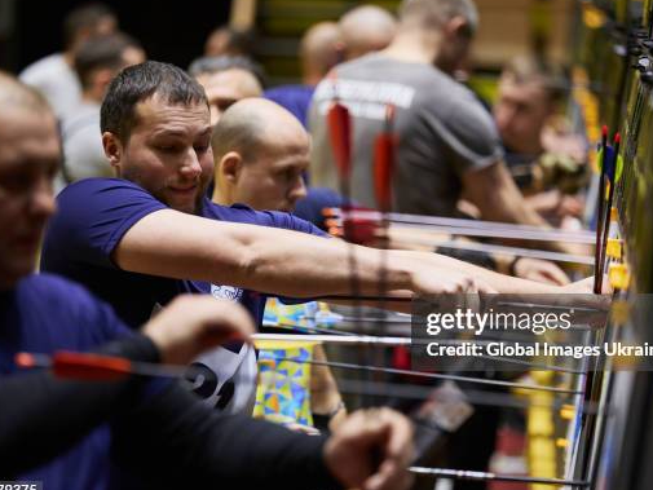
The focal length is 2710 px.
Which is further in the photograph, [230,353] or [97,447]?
[230,353]

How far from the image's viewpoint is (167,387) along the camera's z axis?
3941mm

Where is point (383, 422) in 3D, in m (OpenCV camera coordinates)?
(0.08, 0.23, 3.59)

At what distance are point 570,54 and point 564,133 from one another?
261cm

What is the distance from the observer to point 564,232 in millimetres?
8686

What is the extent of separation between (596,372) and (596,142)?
4.06 metres

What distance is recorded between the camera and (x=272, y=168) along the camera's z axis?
23.4ft

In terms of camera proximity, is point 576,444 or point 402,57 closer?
point 576,444

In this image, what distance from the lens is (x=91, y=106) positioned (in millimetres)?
12068

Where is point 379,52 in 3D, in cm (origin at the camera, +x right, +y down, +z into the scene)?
(22, -81, 1132)

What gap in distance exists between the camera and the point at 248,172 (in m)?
7.10

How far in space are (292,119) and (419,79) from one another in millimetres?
2260

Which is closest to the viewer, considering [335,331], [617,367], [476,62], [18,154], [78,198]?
[18,154]

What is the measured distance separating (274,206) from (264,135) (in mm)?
196

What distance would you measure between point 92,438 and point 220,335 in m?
0.42

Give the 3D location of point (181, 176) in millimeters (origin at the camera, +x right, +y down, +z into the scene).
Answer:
(-293, -138, 5473)

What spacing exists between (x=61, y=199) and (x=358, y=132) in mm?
4473

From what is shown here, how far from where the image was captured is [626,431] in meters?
3.80

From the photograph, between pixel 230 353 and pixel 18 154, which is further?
pixel 230 353

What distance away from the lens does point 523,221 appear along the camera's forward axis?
9.38 m

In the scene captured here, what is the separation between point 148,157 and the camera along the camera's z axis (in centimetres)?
551

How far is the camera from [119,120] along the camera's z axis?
5.63 metres

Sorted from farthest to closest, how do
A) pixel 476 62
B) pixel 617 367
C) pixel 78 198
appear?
1. pixel 476 62
2. pixel 78 198
3. pixel 617 367
